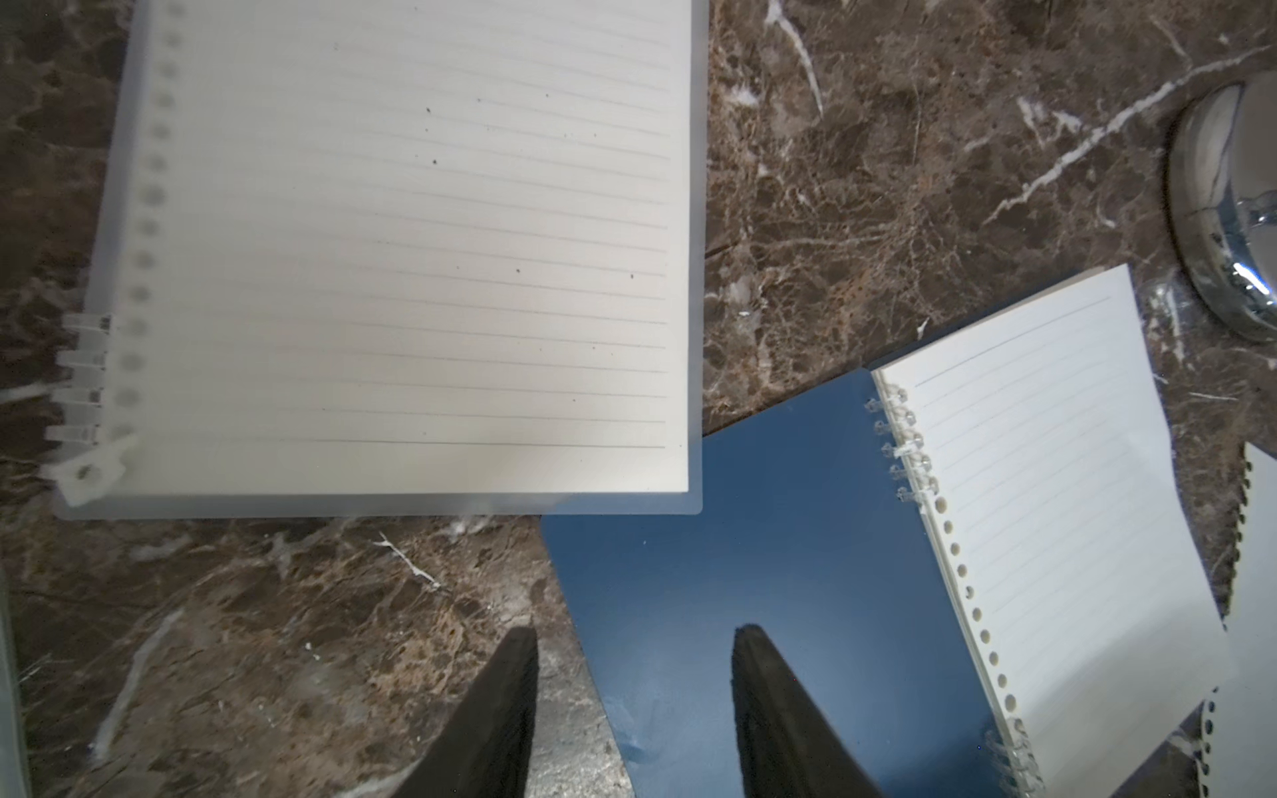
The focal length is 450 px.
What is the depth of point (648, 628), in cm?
16.5
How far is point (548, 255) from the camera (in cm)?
16.2
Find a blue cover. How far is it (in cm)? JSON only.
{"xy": [805, 555], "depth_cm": 18.2}
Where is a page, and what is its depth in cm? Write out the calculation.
Pixel: (1066, 550)
Endpoints: (999, 314), (1148, 754)
Apparent size = √((1148 - 999)² + (754 - 314)²) = 465 px
Physical size ≈ 21.6 cm
Distance from the camera = focal length × physical size / apparent size = 450 × 21.6 / 465 = 20.9 cm
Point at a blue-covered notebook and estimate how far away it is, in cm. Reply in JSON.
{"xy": [968, 577], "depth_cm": 20.0}
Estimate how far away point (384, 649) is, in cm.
14.6
